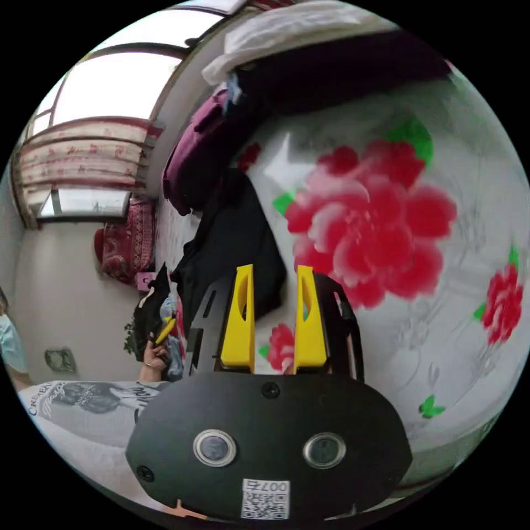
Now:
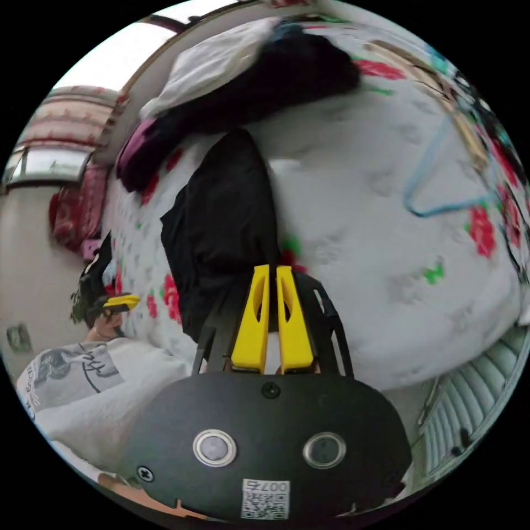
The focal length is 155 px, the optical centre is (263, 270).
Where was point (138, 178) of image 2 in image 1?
[194, 193]
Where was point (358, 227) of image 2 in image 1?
out of view
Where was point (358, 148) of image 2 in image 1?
out of view
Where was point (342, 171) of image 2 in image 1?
out of view
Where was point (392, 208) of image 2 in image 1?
out of view
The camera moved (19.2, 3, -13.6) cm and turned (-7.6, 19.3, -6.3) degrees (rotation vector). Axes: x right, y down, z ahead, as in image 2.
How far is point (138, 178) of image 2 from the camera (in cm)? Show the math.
Same point in image 1: (194, 193)
Lens distortion: too large to triangulate
Depth ≈ 46.2 cm
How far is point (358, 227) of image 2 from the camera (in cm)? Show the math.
Same point in image 1: out of view, so can't triangulate
Depth ≈ 20.2 cm
